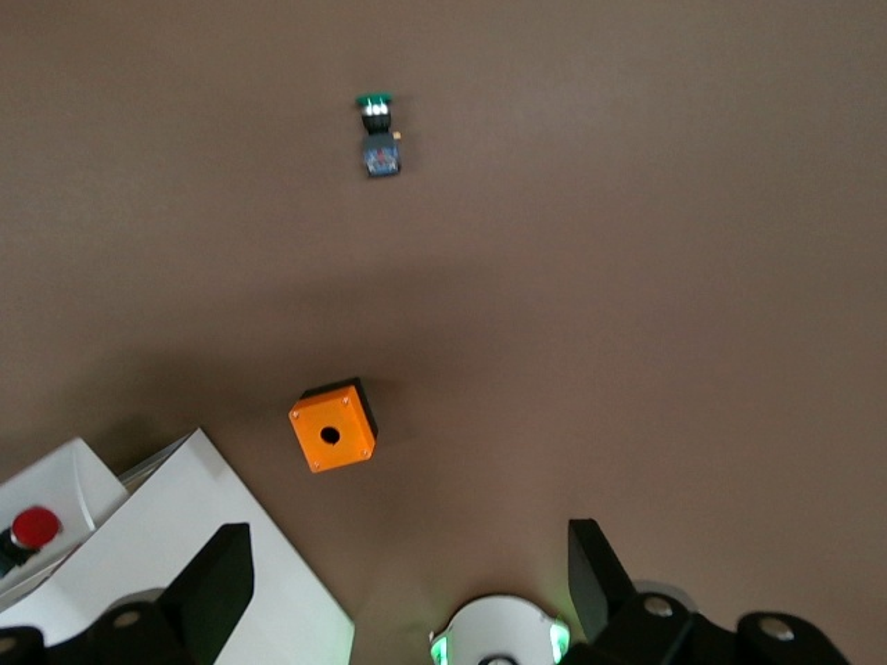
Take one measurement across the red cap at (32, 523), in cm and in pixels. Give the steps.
True size ≈ 3.6 cm
Opposite edges: (25, 512), (46, 544)
Size in the image = sqrt((46 - 25)^2 + (544 - 512)^2) = 38 px
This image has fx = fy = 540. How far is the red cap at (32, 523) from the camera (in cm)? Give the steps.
Distance = focal length * true size / size in the image = 540 * 3.6 / 38 = 51.2 cm
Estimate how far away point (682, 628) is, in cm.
9.7
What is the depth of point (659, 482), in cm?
67.1
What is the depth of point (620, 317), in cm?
61.3
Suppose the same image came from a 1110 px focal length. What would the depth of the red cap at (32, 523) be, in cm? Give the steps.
Distance = focal length * true size / size in the image = 1110 * 3.6 / 38 = 105.2 cm
